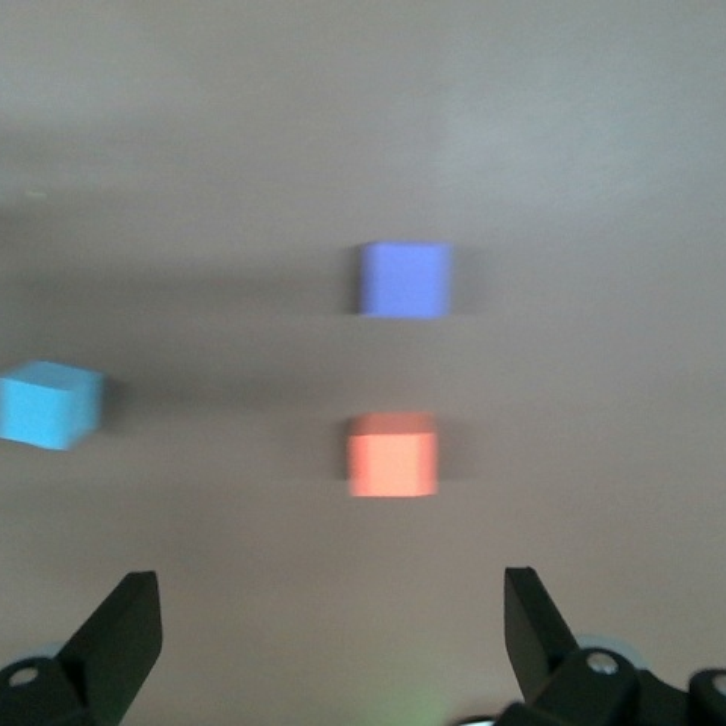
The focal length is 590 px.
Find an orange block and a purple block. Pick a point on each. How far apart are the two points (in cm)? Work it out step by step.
Orange block: at (394, 456), depth ≈ 52.7 cm
Purple block: at (406, 279), depth ≈ 48.5 cm
Offset in the image plane ≈ 15.3 cm
Depth offset = 52.7 - 48.5 = 4.2 cm
Straight-line distance = √(offset in the image plane² + depth offset²) = √(15.3² + 4.2²) = 15.9 cm
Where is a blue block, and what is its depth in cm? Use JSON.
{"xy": [44, 403], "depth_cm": 53.0}
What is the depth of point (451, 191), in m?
0.524
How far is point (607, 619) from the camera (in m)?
0.634
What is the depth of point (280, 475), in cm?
61.1
